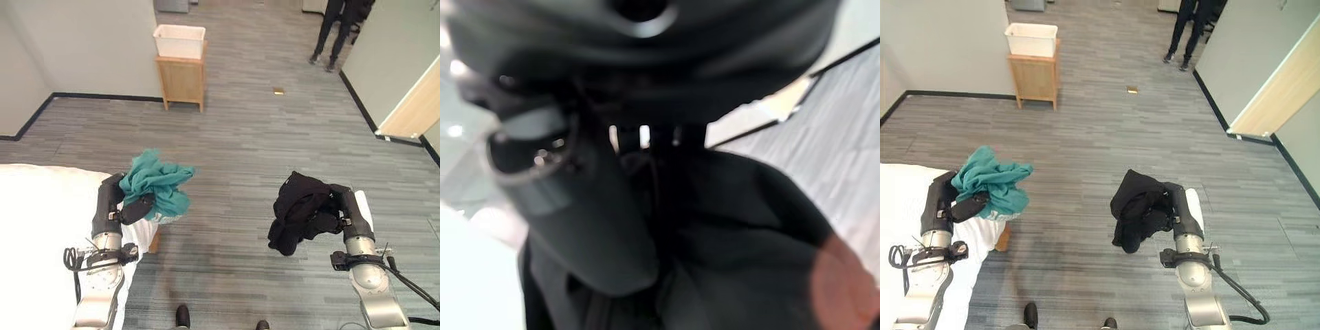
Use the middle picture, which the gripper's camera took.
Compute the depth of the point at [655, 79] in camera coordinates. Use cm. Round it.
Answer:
6 cm
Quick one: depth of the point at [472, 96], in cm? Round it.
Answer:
6 cm
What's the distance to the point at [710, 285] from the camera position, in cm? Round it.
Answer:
7 cm
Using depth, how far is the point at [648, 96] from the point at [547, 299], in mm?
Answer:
85 mm
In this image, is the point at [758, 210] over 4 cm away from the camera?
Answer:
yep
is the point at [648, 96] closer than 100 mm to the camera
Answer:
yep
